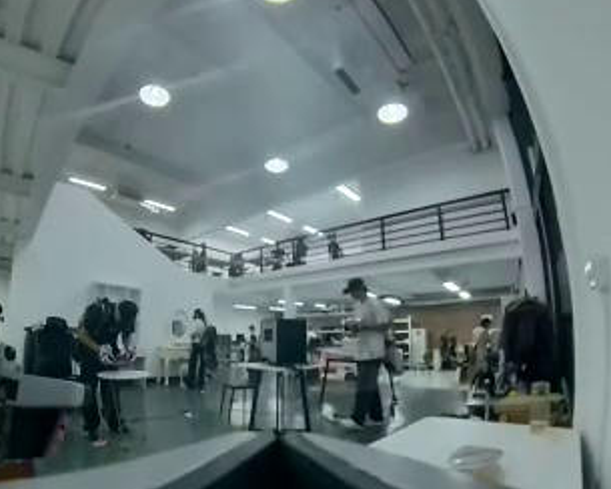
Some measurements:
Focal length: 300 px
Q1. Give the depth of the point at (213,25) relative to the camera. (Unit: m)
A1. 4.09

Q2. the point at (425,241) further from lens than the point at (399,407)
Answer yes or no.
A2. Yes

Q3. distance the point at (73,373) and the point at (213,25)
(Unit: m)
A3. 5.34

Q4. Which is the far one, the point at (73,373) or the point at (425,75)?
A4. point at (425,75)

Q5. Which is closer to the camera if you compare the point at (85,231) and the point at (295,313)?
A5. point at (85,231)

